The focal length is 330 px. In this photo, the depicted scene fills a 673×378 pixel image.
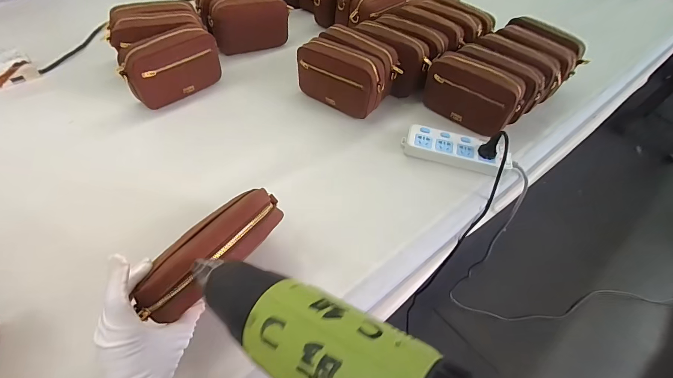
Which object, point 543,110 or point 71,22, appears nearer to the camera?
point 543,110

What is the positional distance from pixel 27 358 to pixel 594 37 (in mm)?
1411

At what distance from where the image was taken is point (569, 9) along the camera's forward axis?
1.118m

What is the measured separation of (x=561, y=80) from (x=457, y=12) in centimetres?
28.1

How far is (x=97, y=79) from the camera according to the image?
75.1 centimetres

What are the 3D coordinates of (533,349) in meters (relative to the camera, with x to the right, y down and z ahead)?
(0.685, 0.559, 1.137)

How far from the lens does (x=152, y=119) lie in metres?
0.696

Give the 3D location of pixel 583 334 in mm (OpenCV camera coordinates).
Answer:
(822, 485, 1086)

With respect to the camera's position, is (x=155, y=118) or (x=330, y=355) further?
(x=155, y=118)

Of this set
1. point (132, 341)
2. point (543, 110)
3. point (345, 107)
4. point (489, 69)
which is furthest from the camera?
point (543, 110)

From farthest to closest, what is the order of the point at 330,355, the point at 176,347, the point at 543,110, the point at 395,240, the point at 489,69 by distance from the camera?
the point at 543,110 → the point at 489,69 → the point at 395,240 → the point at 176,347 → the point at 330,355

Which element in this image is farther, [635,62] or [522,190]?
[635,62]

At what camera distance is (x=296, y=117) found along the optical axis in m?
0.731

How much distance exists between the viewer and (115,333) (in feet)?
1.032

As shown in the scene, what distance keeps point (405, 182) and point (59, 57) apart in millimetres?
855

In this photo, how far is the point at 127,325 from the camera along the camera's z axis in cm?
31.8

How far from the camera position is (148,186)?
0.645m

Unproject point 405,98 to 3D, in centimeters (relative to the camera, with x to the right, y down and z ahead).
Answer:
(15.9, -21.0, 75.4)

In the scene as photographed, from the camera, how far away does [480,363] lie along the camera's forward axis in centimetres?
114.9

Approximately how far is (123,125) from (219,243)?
47.3 centimetres

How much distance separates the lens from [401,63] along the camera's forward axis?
0.694m

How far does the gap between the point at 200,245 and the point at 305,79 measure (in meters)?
0.459

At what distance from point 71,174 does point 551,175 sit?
2.045m
